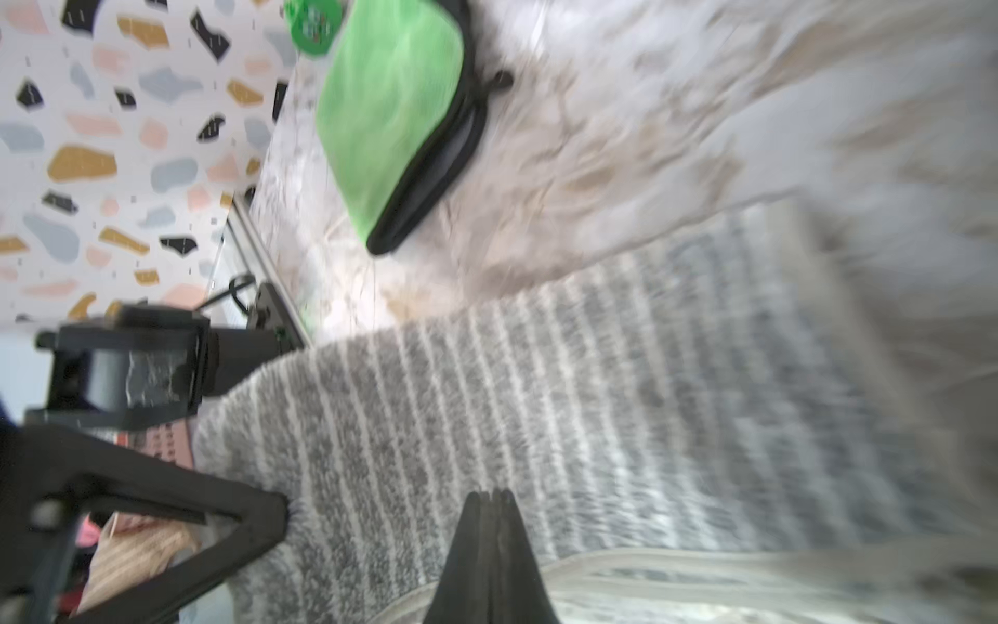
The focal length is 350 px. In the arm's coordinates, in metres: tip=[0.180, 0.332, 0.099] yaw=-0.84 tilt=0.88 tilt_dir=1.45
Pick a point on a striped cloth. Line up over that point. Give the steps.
Striped cloth: at (540, 389)
Going straight down, the gripper lands at: (607, 454)
Offset right in the image ≈ -0.021 m
Offset up in the image ≈ 0.026 m
Image right, in the arm's axes = (cos(yaw), sin(yaw)) = (cos(-0.84), sin(-0.84)) = (0.667, -0.745)
Image up, in the arm's axes = (-sin(yaw), cos(yaw)) = (0.745, 0.667)
Move = offset right × image right + offset up × image up = -0.021 × (0.667, -0.745) + 0.026 × (0.745, 0.667) = (0.005, 0.033) m
New position = tip + move = (0.180, 0.332) + (0.005, 0.033) = (0.185, 0.365) m
Distance to move = √(0.005² + 0.033²) = 0.033 m
Lined up already (within 0.02 m)? 0.033 ≥ 0.02, so no
